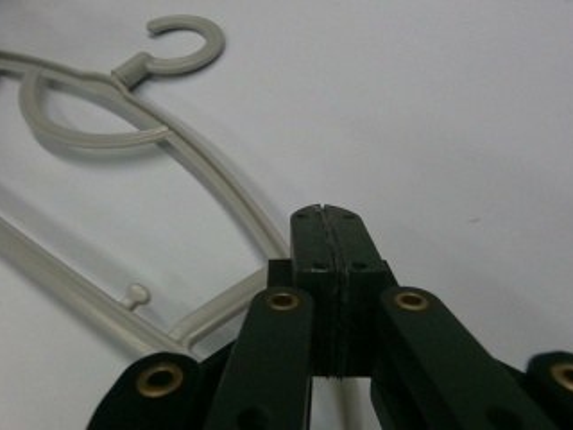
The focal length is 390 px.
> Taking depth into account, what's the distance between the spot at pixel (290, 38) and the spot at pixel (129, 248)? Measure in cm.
16.8 cm.
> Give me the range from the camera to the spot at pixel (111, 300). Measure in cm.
16.6 cm.
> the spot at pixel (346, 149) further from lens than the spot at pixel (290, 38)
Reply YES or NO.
NO.
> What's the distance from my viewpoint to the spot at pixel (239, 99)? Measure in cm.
22.6 cm.
